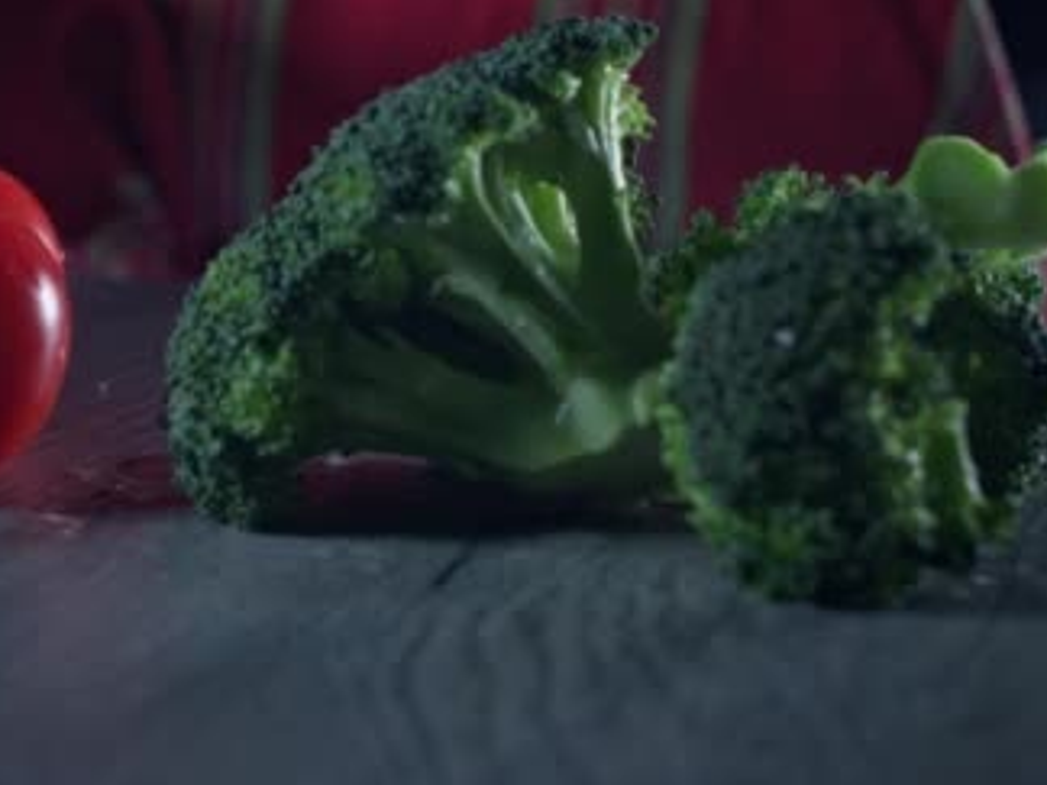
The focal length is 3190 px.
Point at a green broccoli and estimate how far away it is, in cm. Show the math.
Pixel: (441, 289)
Edge pixels: (189, 489), (647, 127)
Size in the image = √((647 − 189)² + (489 − 127)²) = 584 px
Real size ≈ 8.7 cm
Distance = focal length × real size / size in the image = 3190 × 8.7 / 584 = 47.5 cm
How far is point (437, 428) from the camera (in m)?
0.48
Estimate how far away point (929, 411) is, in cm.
43.6
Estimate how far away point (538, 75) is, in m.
0.47
